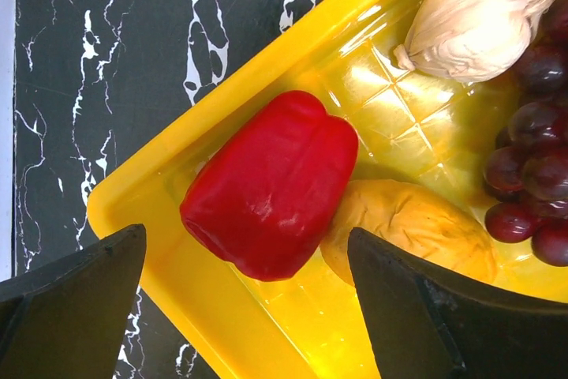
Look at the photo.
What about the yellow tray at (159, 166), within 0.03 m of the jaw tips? no
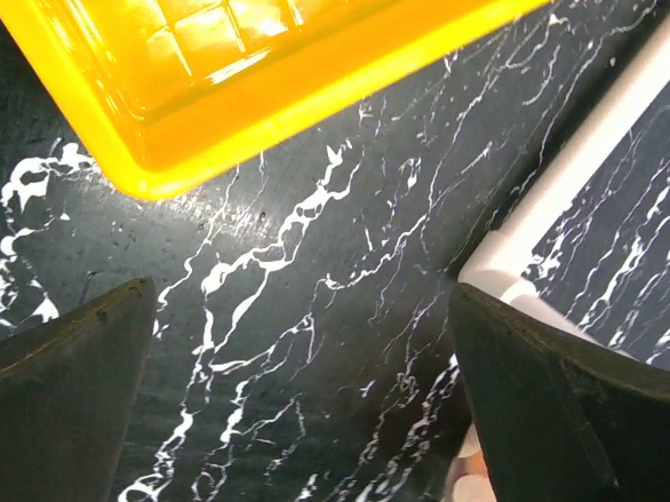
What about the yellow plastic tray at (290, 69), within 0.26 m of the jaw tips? yes
